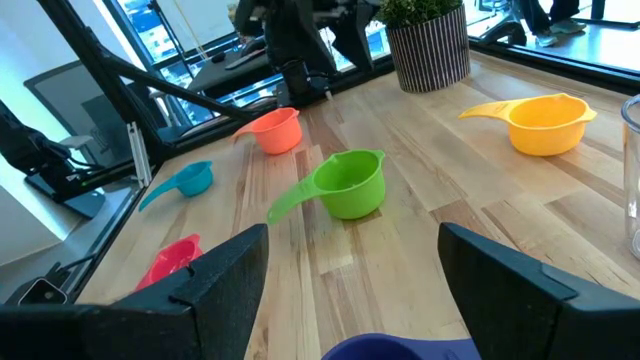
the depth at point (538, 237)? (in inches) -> 10.4 in.
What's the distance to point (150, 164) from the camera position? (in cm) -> 75.1 cm.
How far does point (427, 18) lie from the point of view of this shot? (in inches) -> 19.7 in.
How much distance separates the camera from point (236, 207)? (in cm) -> 47.0 cm.
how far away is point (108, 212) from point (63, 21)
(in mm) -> 363 mm.
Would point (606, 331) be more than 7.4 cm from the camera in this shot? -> Nope.
